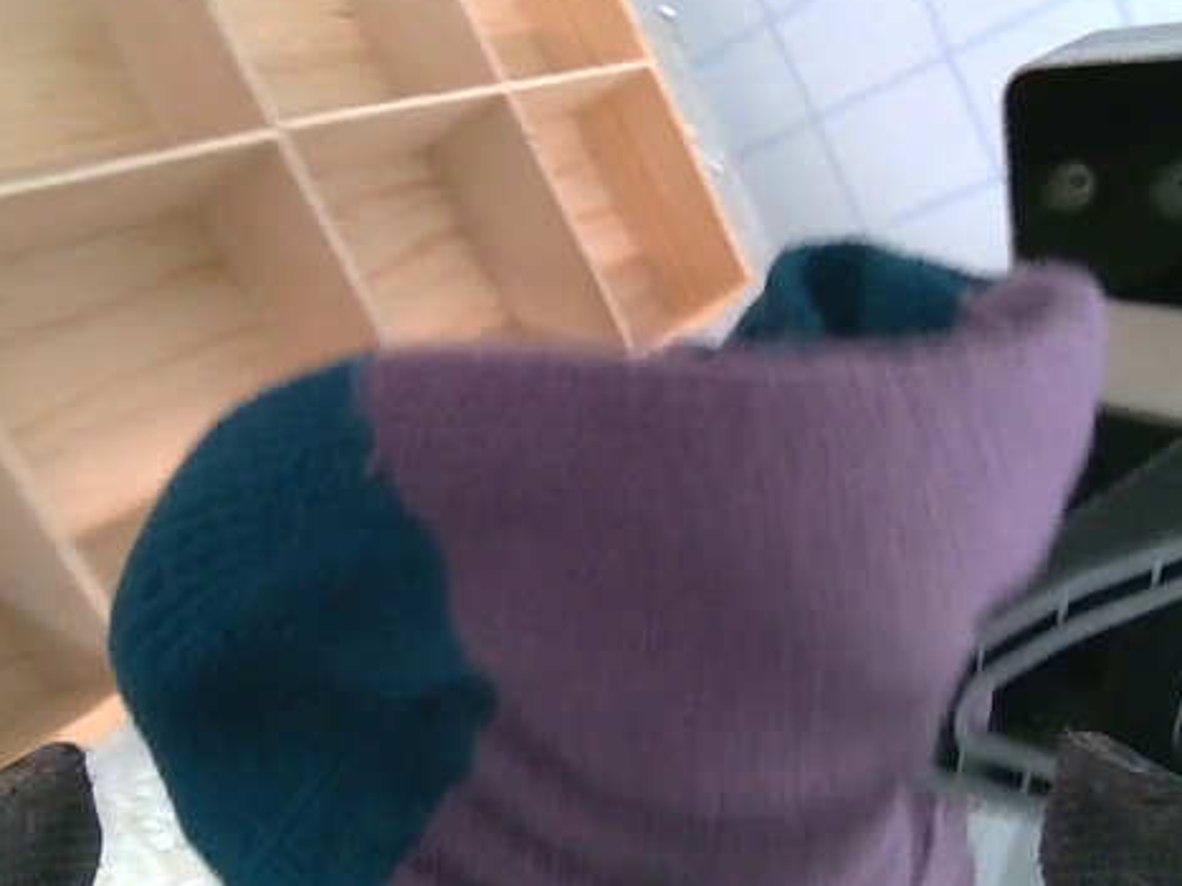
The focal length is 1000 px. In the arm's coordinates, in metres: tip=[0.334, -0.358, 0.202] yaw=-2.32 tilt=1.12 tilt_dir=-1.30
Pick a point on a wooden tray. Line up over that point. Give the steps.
Wooden tray: at (137, 130)
Going straight down, the gripper lands at: (572, 794)
Gap right in the image ≈ 0.010 m (as if seen from straight overhead; perspective puts the point's pixel left of the landing spot)
Gap up in the image ≈ 0.194 m
Image right, in the arm's axes = (cos(yaw), sin(yaw)) = (cos(-2.32), sin(-2.32)) = (-0.681, -0.732)
Image up, in the arm's axes = (-sin(yaw), cos(yaw)) = (0.732, -0.681)
Move = gap right × image right + gap up × image up = 0.010 × (-0.681, -0.732) + 0.194 × (0.732, -0.681) = (0.135, -0.139) m
New position = tip + move = (0.334, -0.358) + (0.135, -0.139) = (0.469, -0.497) m
Distance to move = √(0.135² + (-0.139)²) = 0.194 m
Lined up already (within 0.02 m)? 0.194 ≥ 0.02, so no
